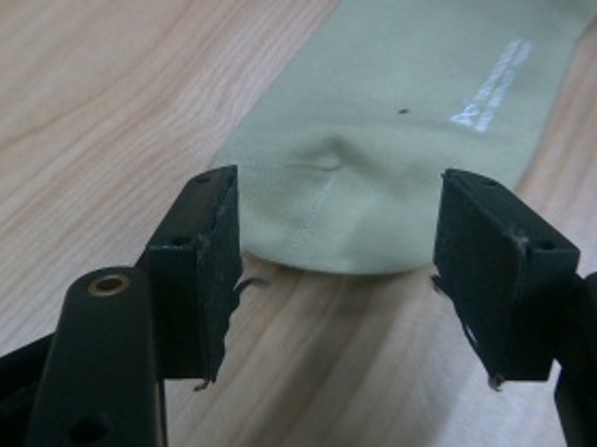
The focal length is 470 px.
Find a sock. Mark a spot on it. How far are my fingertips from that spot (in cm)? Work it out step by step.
Where the fingertips would meet: at (337, 221), depth ≈ 11.4 cm
Sock: at (411, 95), depth ≈ 14.7 cm
Forward = object depth − fingertip depth = 14.7 − 11.4 = 3.3 cm
Right of the fingertips ≈ 2.7 cm
Down from the fingertips ≈ -3.8 cm
Total distance = √(forward² + right² + down²) = √(3.3² + 2.7² + (-3.8)²) = 5.7 cm
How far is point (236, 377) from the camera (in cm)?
11.5
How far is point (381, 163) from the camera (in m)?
0.130
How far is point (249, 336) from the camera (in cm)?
11.9
